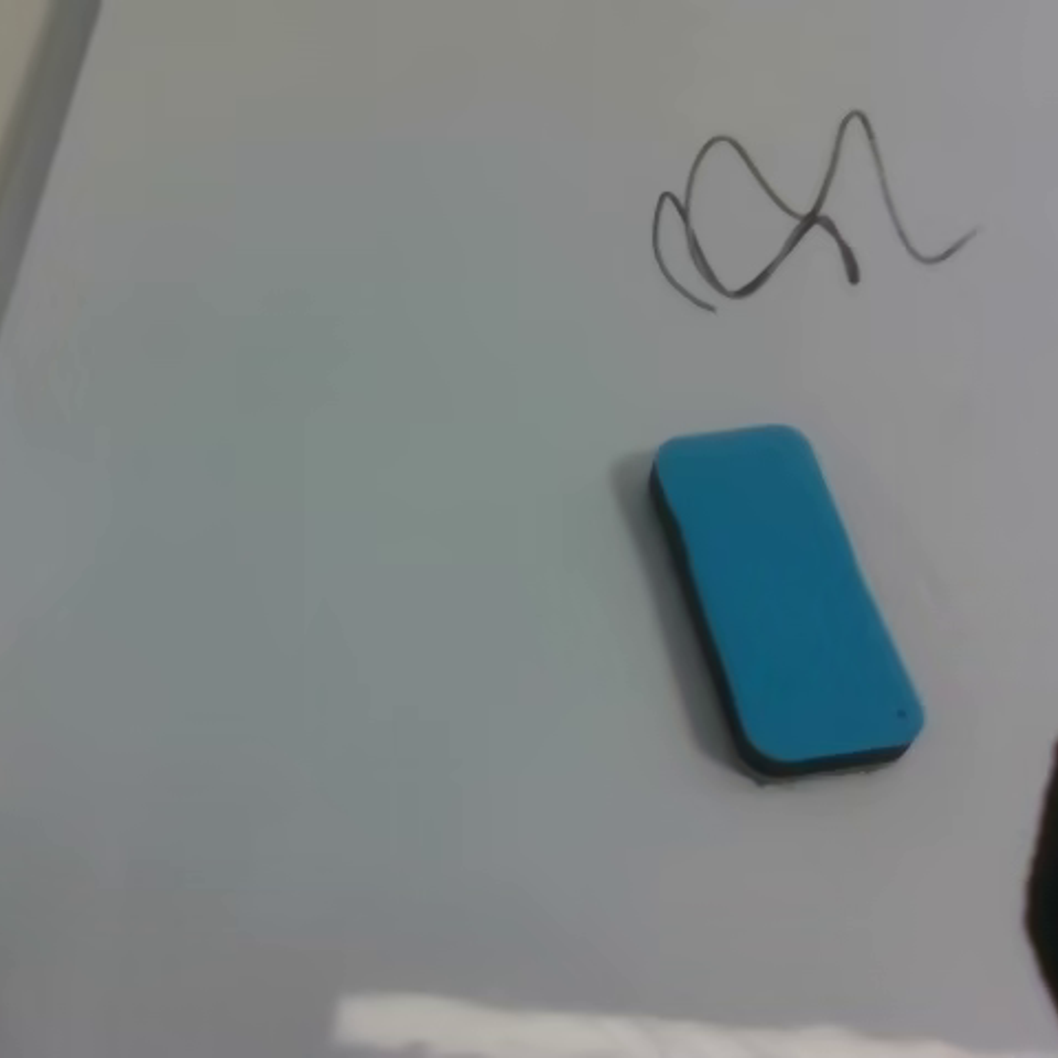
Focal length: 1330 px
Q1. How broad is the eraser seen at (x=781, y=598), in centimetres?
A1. The true width of the eraser seen at (x=781, y=598) is 4.5 centimetres.

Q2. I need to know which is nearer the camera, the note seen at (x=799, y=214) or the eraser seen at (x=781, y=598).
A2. The nearer to the camera, of the note seen at (x=799, y=214) and the eraser seen at (x=781, y=598), is the eraser.

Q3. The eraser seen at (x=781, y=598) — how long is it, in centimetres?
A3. The true length of the eraser seen at (x=781, y=598), not its pixel size, is 9.6 centimetres.

